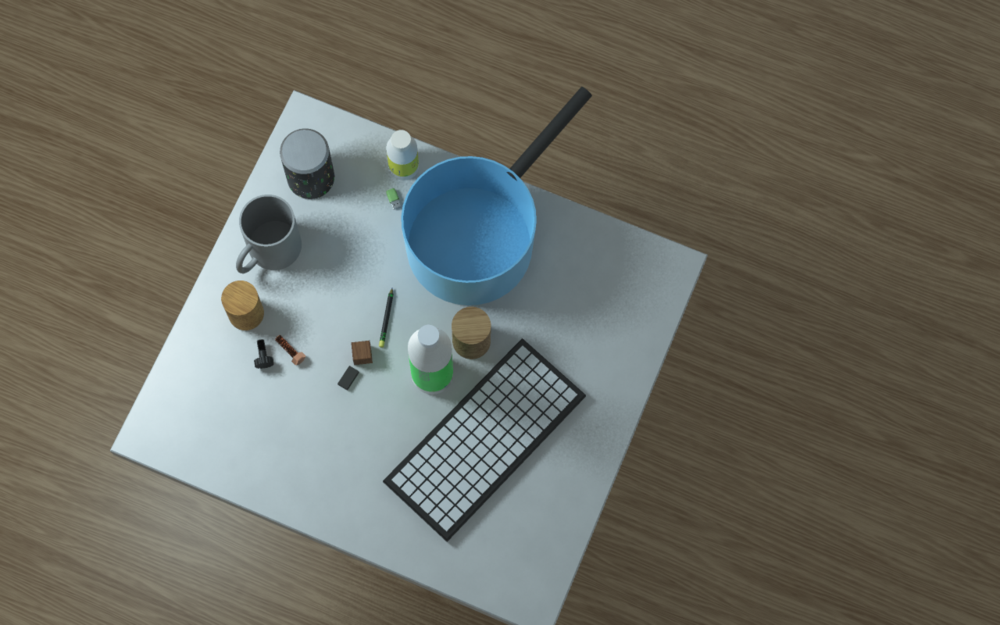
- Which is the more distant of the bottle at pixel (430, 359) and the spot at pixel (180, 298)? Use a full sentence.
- Depth comparison of the bottle at pixel (430, 359) and the spot at pixel (180, 298): the farther is the spot at pixel (180, 298).
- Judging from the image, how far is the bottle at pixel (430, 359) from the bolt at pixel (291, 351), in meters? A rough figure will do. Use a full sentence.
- A straight line from the bottle at pixel (430, 359) to the bolt at pixel (291, 351) would be 0.3 meters long.
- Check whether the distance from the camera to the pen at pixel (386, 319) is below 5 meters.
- Yes
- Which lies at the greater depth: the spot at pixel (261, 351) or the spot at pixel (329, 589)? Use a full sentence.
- Out of the spot at pixel (261, 351) and the spot at pixel (329, 589), the one further from the camera is the spot at pixel (329, 589).
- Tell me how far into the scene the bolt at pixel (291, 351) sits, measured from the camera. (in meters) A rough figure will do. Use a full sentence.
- The bolt at pixel (291, 351) lies at roughly 2.6 meters from the camera.
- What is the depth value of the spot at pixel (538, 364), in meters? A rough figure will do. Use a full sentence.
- The range from the camera to the spot at pixel (538, 364) is 2.6 meters.
